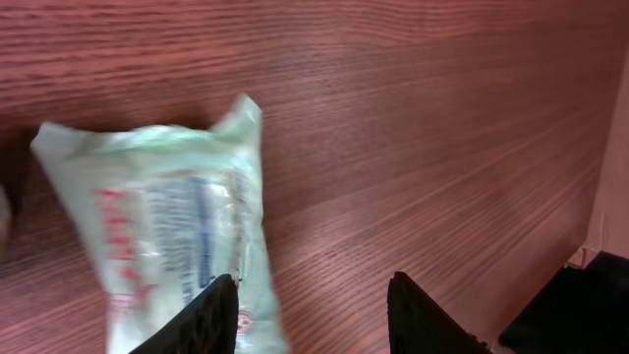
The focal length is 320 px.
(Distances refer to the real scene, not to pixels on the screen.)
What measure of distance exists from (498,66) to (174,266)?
30.5cm

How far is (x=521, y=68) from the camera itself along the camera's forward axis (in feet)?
1.016

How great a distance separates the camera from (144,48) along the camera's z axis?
0.424 ft

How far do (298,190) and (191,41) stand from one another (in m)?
0.094

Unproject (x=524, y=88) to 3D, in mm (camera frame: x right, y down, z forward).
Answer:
(214, -91, 322)

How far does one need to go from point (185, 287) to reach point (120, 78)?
87 millimetres

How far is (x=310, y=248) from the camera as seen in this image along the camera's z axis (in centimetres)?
20.4

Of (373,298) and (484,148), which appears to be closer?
(373,298)

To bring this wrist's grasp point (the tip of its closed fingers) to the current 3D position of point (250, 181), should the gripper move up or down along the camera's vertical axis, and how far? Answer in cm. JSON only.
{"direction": "up", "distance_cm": 3.2}

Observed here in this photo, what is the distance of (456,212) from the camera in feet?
0.981

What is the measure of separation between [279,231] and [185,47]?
10.7 cm

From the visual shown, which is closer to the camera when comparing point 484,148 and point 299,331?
point 299,331

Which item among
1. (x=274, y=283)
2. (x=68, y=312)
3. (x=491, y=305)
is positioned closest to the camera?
(x=68, y=312)

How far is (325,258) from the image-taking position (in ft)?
0.703

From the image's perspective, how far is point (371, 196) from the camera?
0.226 m

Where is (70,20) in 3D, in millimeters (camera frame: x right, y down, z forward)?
(-89, -57, 114)

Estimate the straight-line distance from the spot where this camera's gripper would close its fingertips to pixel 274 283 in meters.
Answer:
0.106

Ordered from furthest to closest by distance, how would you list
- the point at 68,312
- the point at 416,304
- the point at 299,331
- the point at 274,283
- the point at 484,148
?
1. the point at 484,148
2. the point at 299,331
3. the point at 274,283
4. the point at 68,312
5. the point at 416,304

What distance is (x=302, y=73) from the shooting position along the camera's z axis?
17.3 centimetres

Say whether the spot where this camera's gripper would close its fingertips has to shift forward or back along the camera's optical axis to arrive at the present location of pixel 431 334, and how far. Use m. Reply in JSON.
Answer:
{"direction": "back", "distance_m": 0.031}

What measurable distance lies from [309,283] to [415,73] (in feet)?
0.532

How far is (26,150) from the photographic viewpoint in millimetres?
115

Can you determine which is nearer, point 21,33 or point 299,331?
point 21,33

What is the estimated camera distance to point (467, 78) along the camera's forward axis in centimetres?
26.1

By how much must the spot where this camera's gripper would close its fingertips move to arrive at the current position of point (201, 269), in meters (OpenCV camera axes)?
(-0.043, 0.002, 0.027)

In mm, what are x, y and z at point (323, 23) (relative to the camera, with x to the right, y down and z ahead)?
(5, -84, 173)
